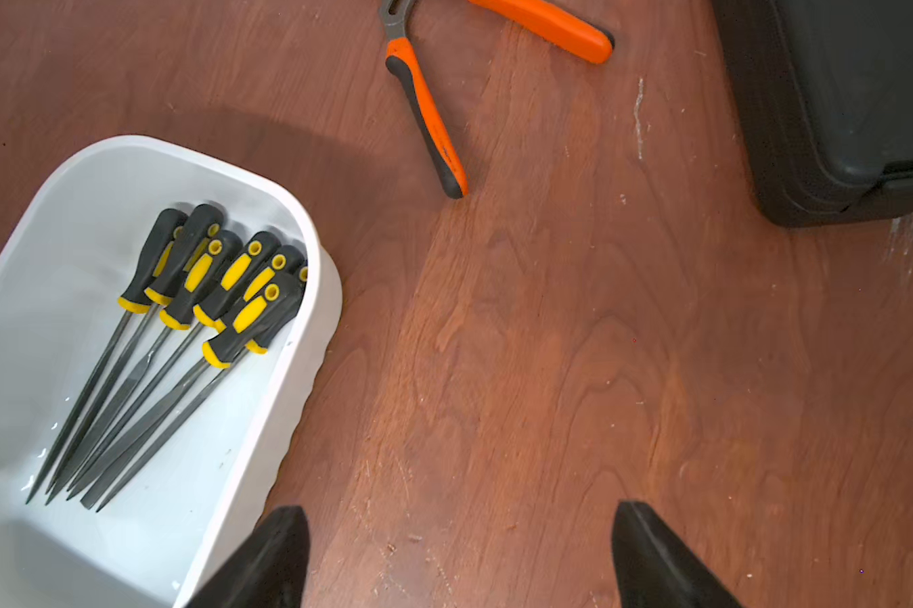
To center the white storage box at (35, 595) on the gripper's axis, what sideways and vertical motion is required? left 23.0 cm, then down 16.1 cm
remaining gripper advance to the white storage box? ~8.0 cm
